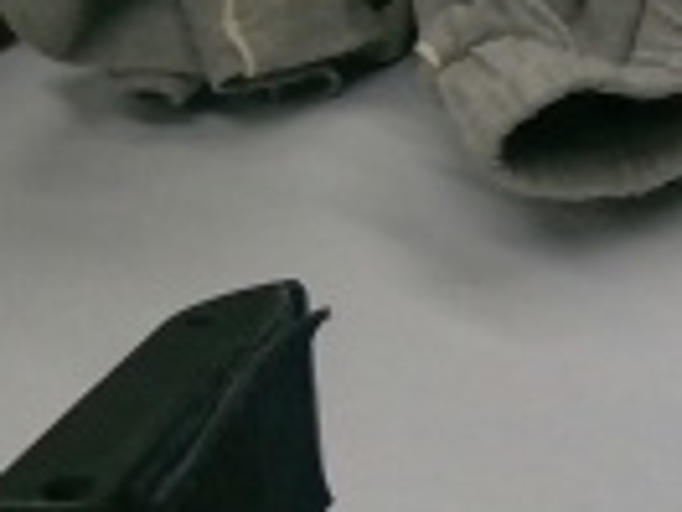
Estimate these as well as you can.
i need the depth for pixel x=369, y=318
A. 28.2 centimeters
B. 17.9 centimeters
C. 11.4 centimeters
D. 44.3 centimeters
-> A
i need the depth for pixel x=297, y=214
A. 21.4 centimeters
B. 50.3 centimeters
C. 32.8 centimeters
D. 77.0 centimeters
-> C
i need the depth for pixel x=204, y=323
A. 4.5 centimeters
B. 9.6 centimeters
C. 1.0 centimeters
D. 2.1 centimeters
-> B
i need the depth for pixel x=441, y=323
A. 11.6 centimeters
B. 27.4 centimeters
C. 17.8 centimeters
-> B
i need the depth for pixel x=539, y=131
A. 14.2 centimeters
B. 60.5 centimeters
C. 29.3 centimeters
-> C
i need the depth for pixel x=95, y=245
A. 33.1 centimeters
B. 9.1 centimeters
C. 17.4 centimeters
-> A
